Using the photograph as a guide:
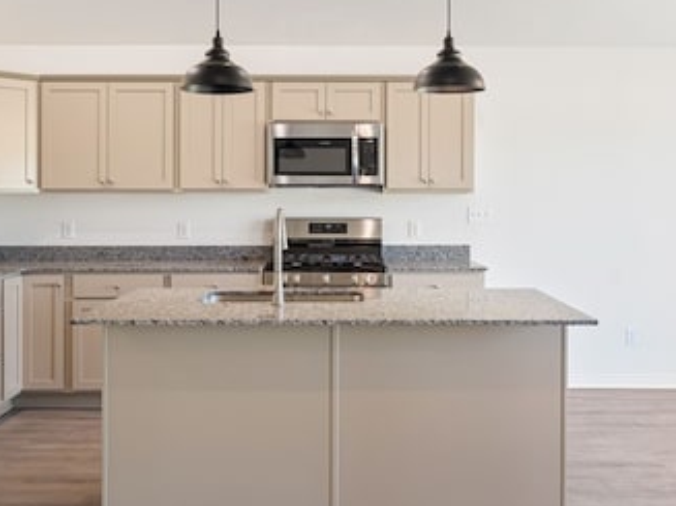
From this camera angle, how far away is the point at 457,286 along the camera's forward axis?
16.1 ft

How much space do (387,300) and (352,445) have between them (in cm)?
66

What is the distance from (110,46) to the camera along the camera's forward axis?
537cm

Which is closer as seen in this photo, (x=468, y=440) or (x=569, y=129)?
(x=468, y=440)

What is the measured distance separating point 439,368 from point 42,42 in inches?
164

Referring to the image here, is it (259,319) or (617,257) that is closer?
(259,319)

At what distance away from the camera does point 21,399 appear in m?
5.04

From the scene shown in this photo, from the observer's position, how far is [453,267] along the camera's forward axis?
5045 mm

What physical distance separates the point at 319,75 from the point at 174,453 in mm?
3058

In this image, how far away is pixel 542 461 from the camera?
301cm

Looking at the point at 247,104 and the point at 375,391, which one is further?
the point at 247,104

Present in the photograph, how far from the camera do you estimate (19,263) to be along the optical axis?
5.30 m

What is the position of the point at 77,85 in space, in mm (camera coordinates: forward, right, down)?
(5110, -1906, -1233)

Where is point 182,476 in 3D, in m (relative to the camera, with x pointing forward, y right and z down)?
(3.04, -0.64, 0.92)

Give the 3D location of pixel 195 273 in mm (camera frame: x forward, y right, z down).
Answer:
(4958, -992, 135)

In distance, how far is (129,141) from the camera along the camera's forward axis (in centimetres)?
516

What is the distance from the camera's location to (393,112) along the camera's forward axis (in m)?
5.10

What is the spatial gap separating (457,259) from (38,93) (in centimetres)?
337

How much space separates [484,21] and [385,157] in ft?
4.13

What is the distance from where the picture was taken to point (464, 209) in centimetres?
543

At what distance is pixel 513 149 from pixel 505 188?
1.02ft
